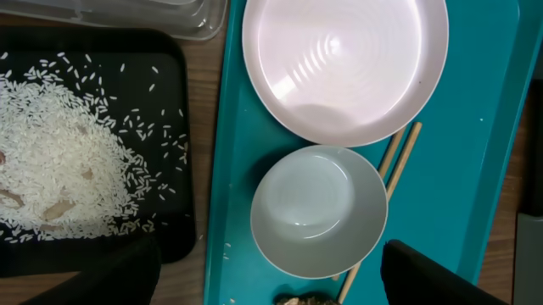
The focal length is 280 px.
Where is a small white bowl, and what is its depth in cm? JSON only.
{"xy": [318, 211], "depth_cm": 27.8}
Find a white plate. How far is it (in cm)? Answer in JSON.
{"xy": [344, 63], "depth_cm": 25.6}
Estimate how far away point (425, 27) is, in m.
0.25
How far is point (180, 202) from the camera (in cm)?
26.1
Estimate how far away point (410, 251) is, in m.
0.08
